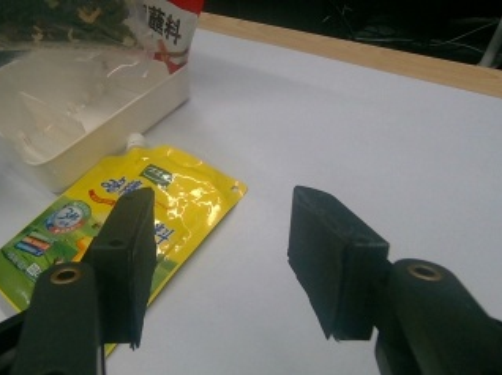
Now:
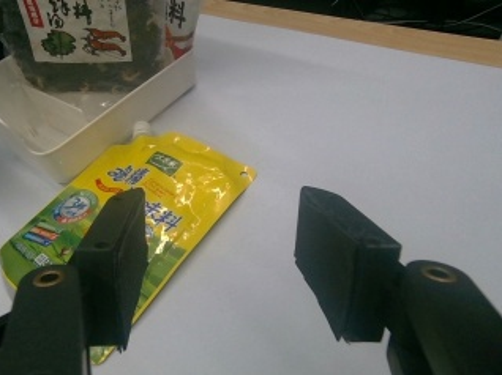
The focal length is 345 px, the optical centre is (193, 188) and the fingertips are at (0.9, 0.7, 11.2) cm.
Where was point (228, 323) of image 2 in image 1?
[219, 334]
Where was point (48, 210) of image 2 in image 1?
[40, 219]
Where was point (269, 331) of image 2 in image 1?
[260, 340]
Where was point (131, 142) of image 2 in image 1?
[125, 154]
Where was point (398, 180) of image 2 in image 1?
[383, 196]
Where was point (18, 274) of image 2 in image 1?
[9, 284]
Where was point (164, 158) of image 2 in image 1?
[157, 171]
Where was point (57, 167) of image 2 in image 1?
[51, 177]
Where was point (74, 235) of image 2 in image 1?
[67, 246]
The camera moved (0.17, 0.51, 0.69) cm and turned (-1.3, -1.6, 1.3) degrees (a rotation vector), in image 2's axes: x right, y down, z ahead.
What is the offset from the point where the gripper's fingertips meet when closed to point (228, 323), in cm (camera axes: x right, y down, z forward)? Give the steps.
Match in image 1: (219, 334)
Lens distortion: small
Corrected for the turn = (219, 334) rotated by (1.3, 1.6, -1.3) degrees = (232, 324)
Shift in x = 232 - 228 = 4 px, too small to triangulate
Estimated depth ~ 22.7 cm
Right of the camera = (x - centre x) * depth / focal length = (228 - 193) * 22.7 / 345 = 2.3 cm
Down from the camera = (y - centre y) * depth / focal length = (323 - 188) * 22.7 / 345 = 8.9 cm
Offset = (right, down, depth) - fingertips = (2.3, 8.9, 22.7) - (0.9, 0.7, 11.2) = (1.4, 8.2, 11.5) cm
Is that point where the fingertips would close? no
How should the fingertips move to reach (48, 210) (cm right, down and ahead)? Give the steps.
Match in image 1: (40, 219)
Lens distortion: small
Corrected for the turn = (40, 219) rotated by (1.3, 1.6, -1.3) degrees = (52, 214)
Shift in x = 52 - 48 = 4 px, too small to triangulate
Estimated depth ~ 31.3 cm
Right of the camera = (x - centre x) * depth / focal length = (48 - 193) * 31.3 / 345 = -13.2 cm
Down from the camera = (y - centre y) * depth / focal length = (210 - 188) * 31.3 / 345 = 2.0 cm
Offset = (right, down, depth) - fingertips = (-13.2, 2.0, 31.3) - (0.9, 0.7, 11.2) = (-14.1, 1.3, 20.1) cm
Is that point where the fingertips would close? no
